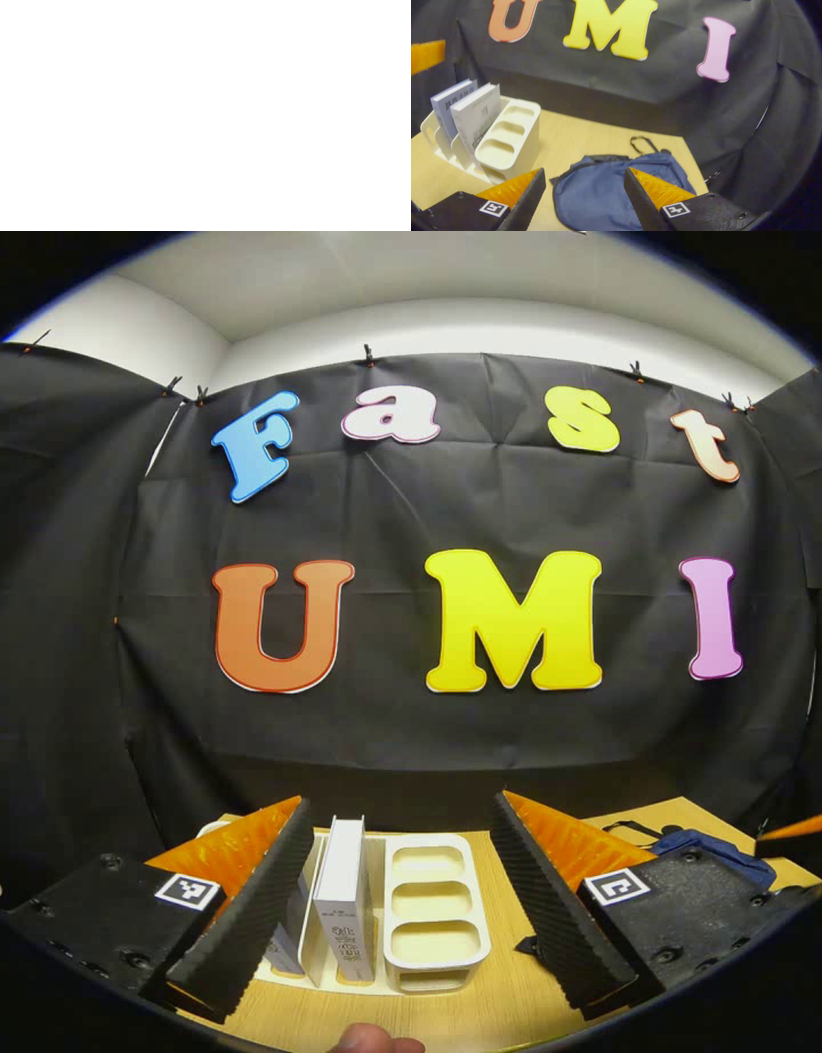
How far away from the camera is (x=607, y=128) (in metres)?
0.759

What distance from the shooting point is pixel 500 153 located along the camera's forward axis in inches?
11.06

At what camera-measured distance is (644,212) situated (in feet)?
0.297

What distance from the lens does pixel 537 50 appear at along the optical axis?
21.99 inches

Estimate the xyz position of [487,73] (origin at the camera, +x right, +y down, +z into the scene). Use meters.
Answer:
(-0.654, -0.234, 0.601)

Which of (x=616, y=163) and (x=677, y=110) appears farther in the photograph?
(x=677, y=110)

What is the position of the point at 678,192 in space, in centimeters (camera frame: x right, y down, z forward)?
(4.8, 6.4, 9.9)

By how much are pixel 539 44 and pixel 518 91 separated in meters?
0.284

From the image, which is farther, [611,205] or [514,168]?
[611,205]

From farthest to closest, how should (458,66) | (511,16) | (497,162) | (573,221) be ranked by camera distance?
(458,66) → (511,16) → (573,221) → (497,162)

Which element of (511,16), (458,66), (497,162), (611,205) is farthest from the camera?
(458,66)

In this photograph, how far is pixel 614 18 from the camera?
0.507 m

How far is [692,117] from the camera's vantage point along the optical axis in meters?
0.709

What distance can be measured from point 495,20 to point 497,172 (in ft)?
2.441

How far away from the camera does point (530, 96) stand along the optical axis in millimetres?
676

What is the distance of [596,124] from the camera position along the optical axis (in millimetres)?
771

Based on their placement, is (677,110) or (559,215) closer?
(559,215)

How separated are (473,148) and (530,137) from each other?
15.9 centimetres

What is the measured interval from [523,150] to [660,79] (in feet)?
1.825

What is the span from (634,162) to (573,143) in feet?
0.825

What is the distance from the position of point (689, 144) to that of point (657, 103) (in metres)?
0.340

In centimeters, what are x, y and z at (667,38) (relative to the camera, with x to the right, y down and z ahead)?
(21.2, -32.9, 53.6)

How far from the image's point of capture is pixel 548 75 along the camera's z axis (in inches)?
24.27
